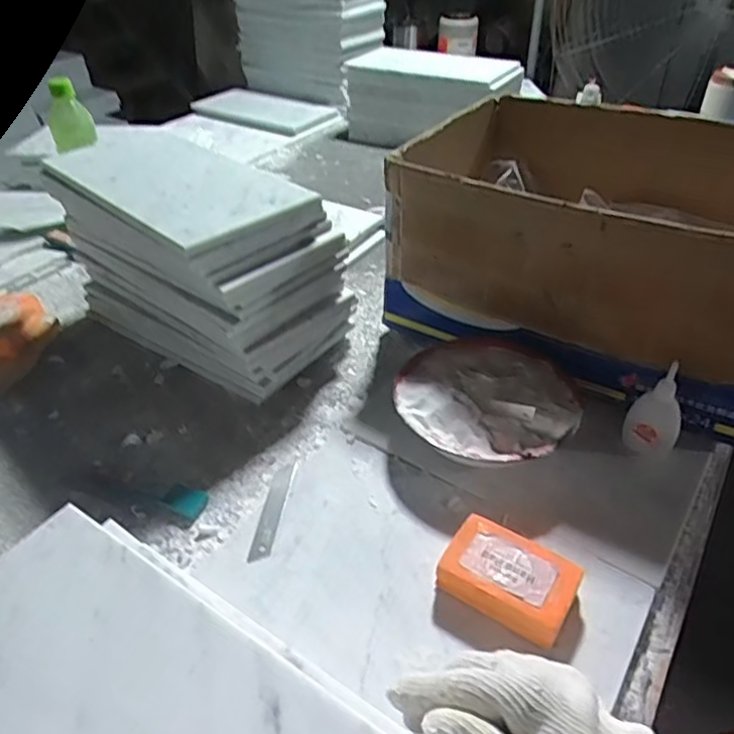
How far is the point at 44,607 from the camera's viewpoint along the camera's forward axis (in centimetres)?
35.3

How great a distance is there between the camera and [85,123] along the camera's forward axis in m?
0.927

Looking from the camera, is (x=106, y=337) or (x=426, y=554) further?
(x=106, y=337)

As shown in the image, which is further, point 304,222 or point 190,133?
point 190,133

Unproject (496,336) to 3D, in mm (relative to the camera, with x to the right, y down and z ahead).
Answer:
(133, -32, 639)

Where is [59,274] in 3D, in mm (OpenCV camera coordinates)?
(-443, -133, 896)

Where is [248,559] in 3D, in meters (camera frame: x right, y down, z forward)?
(-0.095, 0.155, 0.499)

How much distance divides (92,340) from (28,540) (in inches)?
16.95

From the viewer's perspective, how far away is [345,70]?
4.501 feet

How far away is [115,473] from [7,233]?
591mm

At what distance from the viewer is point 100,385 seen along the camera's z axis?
70.4 centimetres

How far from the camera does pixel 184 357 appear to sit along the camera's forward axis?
2.332ft

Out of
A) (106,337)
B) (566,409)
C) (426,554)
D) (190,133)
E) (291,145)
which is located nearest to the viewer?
(426,554)

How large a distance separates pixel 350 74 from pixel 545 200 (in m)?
0.992

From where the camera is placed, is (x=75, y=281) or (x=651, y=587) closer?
(x=651, y=587)

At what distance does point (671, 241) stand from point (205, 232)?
1.291 ft

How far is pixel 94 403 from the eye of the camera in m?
0.676

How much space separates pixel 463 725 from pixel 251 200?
474 millimetres

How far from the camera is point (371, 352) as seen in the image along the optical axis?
0.725 meters

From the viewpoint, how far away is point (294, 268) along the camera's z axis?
1.936ft

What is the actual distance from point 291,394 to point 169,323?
15.7cm

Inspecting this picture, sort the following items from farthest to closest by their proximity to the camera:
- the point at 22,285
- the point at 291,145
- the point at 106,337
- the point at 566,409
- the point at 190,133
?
the point at 291,145, the point at 190,133, the point at 22,285, the point at 106,337, the point at 566,409

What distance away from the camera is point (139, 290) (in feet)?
2.269
